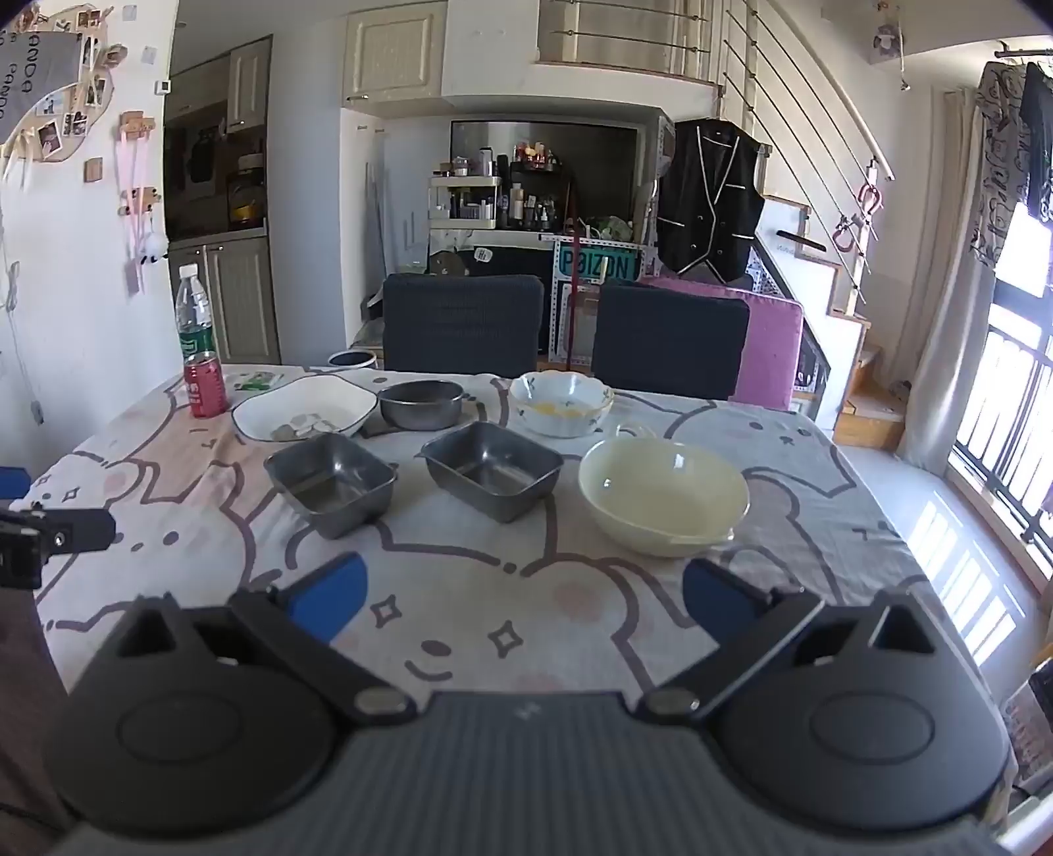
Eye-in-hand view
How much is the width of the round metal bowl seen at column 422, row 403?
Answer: roughly 114 mm
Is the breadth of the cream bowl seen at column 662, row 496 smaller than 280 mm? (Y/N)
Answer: Y
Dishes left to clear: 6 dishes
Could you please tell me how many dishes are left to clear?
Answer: 6 dishes
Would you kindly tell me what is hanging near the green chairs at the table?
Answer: The chairs are dark, not green; a black vest hangs near them.
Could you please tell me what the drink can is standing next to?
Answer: The can is next to a plastic bottle.
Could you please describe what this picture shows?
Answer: A gripper faces a table with a patterned cloth, holding several bowls and metal containers, in a home with chairs, a staircase and a bright window.
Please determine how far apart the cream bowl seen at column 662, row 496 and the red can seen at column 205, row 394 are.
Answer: roughly 674 mm
